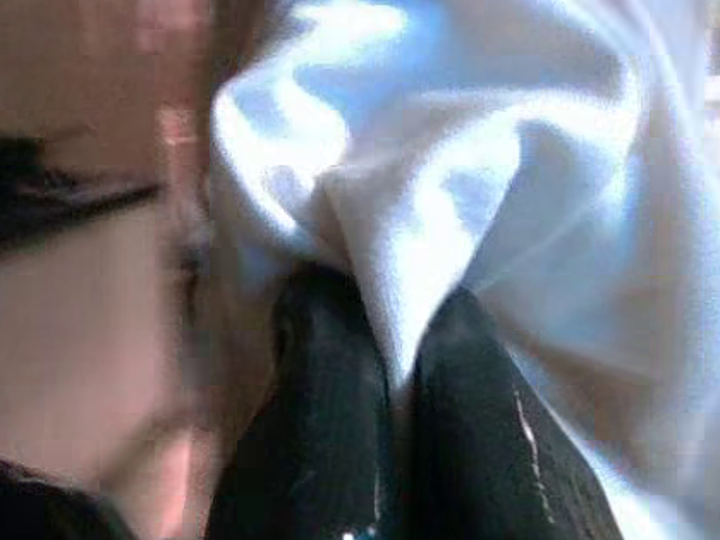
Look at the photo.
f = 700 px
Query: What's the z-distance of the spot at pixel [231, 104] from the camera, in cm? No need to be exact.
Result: 9 cm
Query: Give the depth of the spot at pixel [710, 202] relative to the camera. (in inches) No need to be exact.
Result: 4 in
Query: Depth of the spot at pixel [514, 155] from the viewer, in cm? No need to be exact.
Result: 8 cm
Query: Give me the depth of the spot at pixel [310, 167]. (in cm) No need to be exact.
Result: 9 cm
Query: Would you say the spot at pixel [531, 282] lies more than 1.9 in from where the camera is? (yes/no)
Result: yes
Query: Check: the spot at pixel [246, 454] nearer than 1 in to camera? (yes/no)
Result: no
